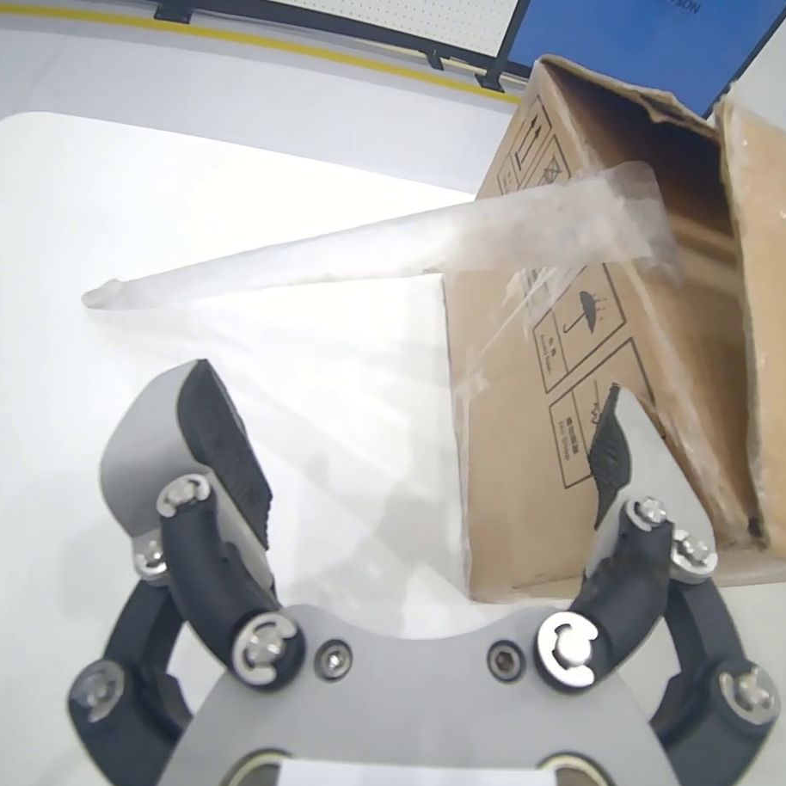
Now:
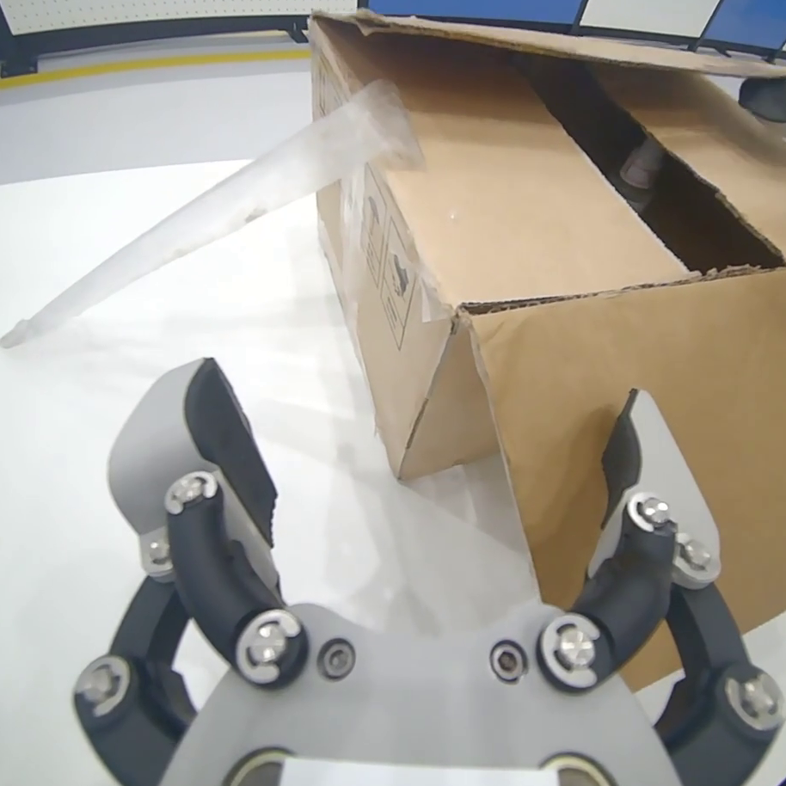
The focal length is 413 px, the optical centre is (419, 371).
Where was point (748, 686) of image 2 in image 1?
on the gripper
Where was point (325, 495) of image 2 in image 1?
[386, 589]
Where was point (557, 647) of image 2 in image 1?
on the gripper
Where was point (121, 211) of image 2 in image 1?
[249, 194]
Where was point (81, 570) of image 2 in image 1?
[97, 596]
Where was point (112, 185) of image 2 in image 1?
[246, 163]
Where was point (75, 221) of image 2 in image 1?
[200, 190]
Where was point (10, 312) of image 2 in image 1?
[109, 267]
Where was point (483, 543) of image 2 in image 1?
hidden
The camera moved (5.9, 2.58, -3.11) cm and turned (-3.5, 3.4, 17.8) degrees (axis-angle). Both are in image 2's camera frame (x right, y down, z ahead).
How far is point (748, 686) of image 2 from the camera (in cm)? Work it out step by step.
Same point in image 1: it moves with the camera, so can't triangulate
Estimated depth ≈ 6.0 cm
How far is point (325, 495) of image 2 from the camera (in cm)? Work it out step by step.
Same point in image 1: (386, 589)
Lens distortion: small
Without the rotation = (386, 589) rotated by (3.5, -3.4, -17.8) degrees = (426, 562)
Parallax in x = 426 − 325 = 101 px
Pixels from centre = 426 − 419 = 7 px
Depth = (focal length × move right − pixels from centre × move ahead) / parallax = (413 × 5.9 − 7 × (-3.11)) / 101 = (2436.7 − (-21.77)) / 101 = 2458.47 / 101 = 24.3 cm
